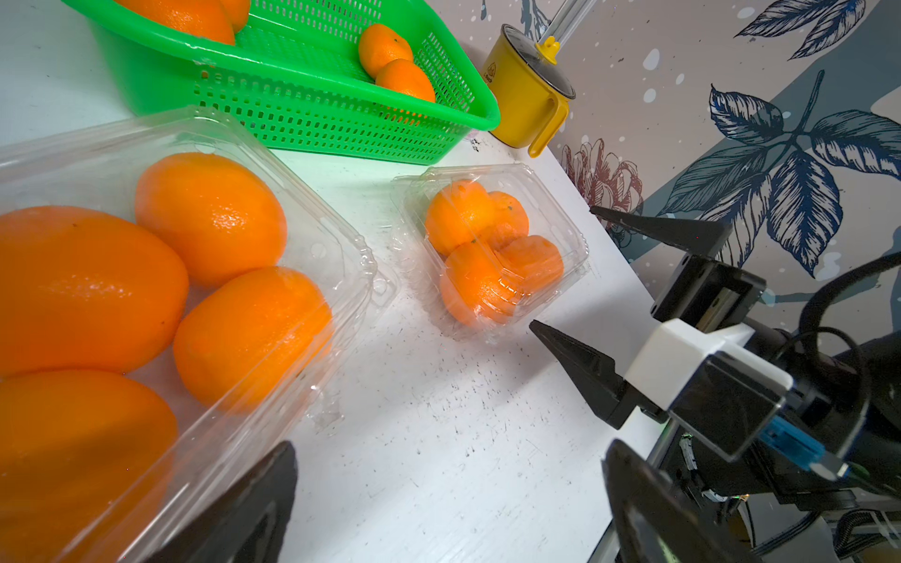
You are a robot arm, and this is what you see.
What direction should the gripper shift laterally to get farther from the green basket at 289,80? right
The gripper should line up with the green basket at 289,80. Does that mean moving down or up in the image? up
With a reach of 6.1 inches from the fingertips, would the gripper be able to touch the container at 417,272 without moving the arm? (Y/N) N
